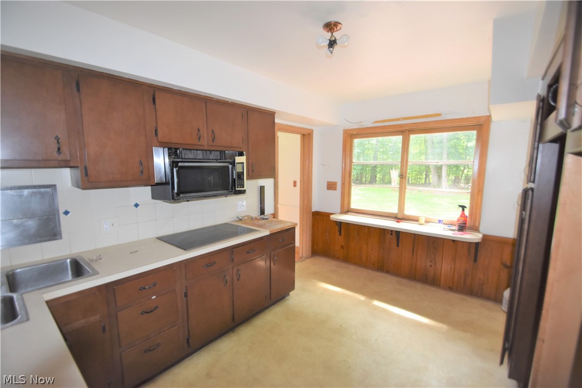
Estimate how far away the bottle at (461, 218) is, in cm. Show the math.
Opposite edges: (463, 205), (461, 231)
True span ≈ 30.1 cm
Span in the image = √((463 − 461)² + (231 − 205)²) = 26 px
Focal length ≈ 240 px
Distance = focal length × true span ÷ span in the image = 240 × 30.1 ÷ 26 = 277.8 cm
